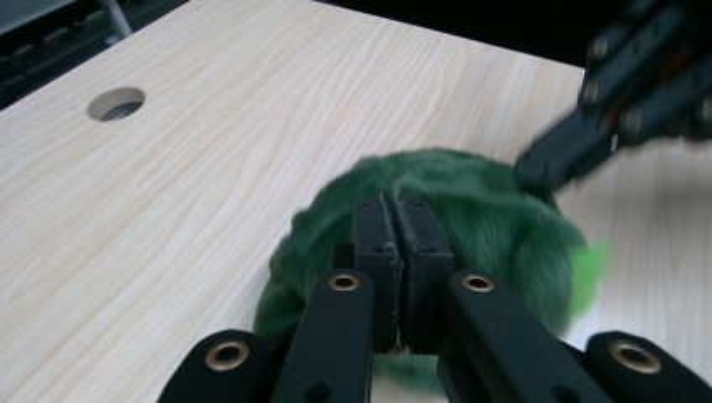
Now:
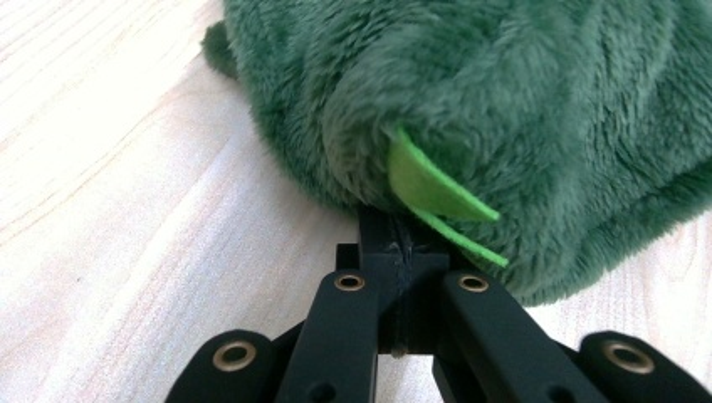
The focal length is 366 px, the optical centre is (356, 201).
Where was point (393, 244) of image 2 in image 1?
on the gripper
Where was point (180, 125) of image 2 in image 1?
hidden
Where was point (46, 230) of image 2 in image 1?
out of view
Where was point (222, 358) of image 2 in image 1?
on the gripper
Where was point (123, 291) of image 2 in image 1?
out of view
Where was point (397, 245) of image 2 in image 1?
on the gripper
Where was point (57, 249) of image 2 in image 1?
out of view
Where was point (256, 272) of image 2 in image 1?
out of view
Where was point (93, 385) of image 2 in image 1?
out of view
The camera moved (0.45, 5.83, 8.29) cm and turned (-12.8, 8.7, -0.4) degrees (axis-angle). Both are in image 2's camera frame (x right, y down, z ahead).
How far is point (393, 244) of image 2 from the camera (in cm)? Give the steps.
Same point in image 1: it moves with the camera, so can't triangulate
Depth ≈ 7.9 cm
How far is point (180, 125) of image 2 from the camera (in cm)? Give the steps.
Same point in image 1: hidden, so can't triangulate
Depth ≈ 12.6 cm
